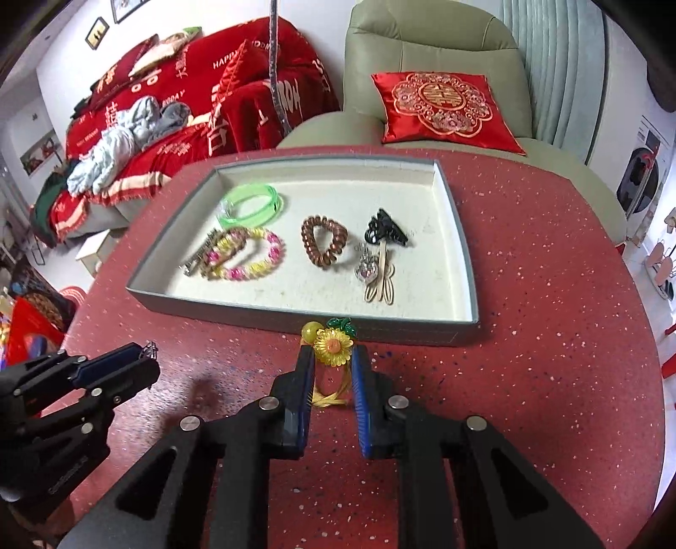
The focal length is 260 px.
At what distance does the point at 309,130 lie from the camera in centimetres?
58.1

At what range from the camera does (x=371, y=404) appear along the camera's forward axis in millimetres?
77

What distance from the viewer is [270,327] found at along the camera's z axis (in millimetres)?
187

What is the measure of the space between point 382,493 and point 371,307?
0.435 feet

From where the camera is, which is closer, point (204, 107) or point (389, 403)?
point (389, 403)

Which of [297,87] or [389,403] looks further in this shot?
[297,87]

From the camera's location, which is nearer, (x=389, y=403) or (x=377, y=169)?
(x=389, y=403)

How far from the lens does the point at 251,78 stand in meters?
0.678

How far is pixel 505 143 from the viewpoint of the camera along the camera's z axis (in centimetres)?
51.6

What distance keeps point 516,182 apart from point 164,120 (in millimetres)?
1540

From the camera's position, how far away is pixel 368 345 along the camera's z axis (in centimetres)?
17.9

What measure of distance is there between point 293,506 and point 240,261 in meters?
0.208

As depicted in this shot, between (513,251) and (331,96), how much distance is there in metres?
1.331

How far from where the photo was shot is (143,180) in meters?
0.811

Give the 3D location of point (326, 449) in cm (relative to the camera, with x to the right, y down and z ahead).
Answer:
(-0.3, 10.0, 14.0)

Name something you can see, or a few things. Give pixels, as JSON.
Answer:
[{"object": "beaded bracelet", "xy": [249, 256]}, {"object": "brown coil hair tie", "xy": [324, 242]}, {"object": "green bangle", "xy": [252, 205]}, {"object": "counter", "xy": [549, 380]}]

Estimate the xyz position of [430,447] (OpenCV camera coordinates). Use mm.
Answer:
(26, 41, 55)

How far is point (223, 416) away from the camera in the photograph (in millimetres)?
156
